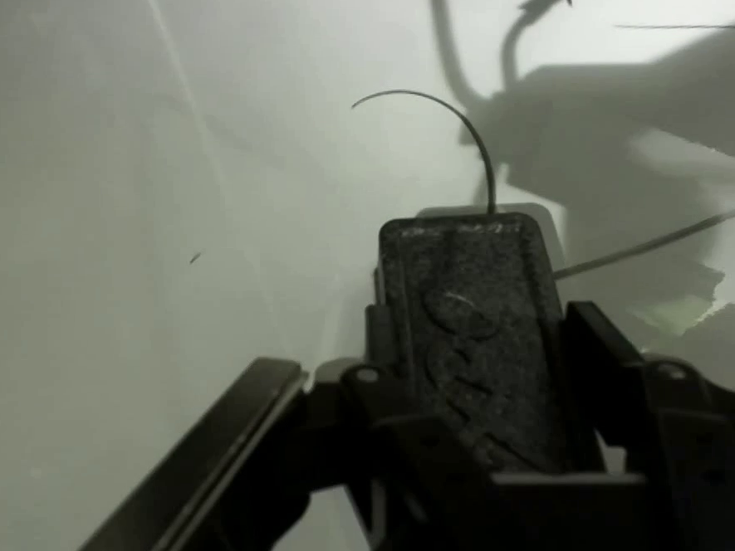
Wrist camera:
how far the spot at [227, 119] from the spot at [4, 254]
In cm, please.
11.6 cm.

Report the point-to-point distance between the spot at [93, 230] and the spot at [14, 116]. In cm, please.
9.8 cm.

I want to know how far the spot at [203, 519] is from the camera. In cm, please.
8.4 cm.

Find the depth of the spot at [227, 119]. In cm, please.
29.4 cm.

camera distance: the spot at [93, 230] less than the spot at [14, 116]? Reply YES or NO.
YES.

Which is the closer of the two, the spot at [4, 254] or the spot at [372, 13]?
The spot at [4, 254].

